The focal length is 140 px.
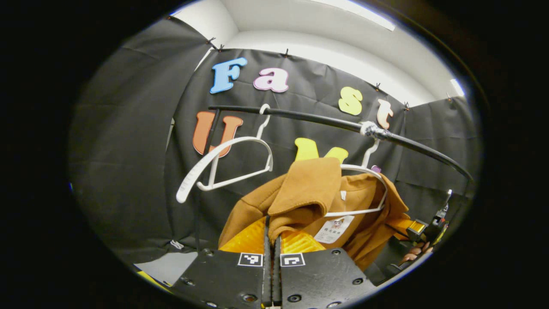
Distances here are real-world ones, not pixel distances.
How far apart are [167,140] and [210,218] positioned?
24.81 inches

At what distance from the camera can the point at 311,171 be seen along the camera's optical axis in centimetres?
15.0

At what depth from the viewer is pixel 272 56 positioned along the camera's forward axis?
0.715 meters

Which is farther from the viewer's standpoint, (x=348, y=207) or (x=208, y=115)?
(x=208, y=115)

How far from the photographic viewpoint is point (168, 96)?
567 millimetres

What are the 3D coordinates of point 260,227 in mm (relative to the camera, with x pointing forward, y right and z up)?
(108, -12, -72)

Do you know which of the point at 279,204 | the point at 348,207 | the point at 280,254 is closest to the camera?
the point at 280,254

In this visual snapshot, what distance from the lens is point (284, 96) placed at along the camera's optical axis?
70.5cm

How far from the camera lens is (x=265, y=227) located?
10.7 cm

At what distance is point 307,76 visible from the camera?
70.3 cm

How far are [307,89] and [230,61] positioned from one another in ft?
1.939

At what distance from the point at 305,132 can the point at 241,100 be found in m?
0.422

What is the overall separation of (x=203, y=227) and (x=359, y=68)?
5.788ft

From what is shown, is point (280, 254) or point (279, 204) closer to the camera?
point (280, 254)

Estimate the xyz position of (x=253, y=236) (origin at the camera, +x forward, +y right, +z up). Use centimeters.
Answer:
(9.3, -1.6, -7.2)

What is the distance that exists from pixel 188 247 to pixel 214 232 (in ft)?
1.415

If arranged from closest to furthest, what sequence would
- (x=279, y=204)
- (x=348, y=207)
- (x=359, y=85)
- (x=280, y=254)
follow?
(x=280, y=254) → (x=279, y=204) → (x=348, y=207) → (x=359, y=85)

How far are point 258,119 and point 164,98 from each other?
0.614m

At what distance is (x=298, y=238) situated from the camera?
3.46 inches

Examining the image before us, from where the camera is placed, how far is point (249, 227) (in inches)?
4.24

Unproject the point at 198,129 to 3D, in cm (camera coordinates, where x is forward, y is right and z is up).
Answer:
(71.0, -44.5, 18.2)

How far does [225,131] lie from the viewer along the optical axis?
715mm

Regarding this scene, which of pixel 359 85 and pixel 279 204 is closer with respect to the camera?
pixel 279 204
